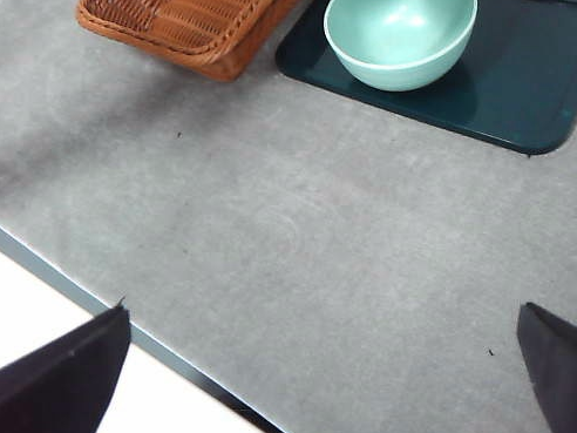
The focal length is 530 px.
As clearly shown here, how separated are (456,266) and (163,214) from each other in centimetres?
24.2

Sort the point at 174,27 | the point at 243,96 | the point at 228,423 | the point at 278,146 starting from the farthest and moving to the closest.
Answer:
1. the point at 174,27
2. the point at 243,96
3. the point at 278,146
4. the point at 228,423

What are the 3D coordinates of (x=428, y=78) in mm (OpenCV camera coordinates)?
(108, -107, 399)

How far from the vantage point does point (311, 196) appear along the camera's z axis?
0.42m

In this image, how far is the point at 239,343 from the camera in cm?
38.1

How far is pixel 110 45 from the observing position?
1.895 feet

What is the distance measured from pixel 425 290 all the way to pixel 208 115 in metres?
0.26

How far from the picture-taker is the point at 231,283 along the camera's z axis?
1.328ft

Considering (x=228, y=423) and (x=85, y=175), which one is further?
(x=85, y=175)

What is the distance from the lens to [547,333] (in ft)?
0.34

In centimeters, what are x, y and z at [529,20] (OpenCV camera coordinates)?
(20.7, -16.8, 43.7)

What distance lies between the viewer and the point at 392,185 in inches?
15.95

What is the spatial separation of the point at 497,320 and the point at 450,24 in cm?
24.4

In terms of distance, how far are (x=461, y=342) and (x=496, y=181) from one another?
123mm

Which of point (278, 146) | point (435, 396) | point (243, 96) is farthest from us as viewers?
point (243, 96)

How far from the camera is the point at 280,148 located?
1.483 ft

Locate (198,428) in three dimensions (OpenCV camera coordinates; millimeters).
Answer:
(-59, 140, 362)

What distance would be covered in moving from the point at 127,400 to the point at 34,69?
15.40 inches

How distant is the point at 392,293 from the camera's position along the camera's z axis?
36.6 cm

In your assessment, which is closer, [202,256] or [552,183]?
[552,183]

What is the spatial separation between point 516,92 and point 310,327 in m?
0.24

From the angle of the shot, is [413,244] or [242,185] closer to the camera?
[413,244]

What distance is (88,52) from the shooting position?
22.91 inches
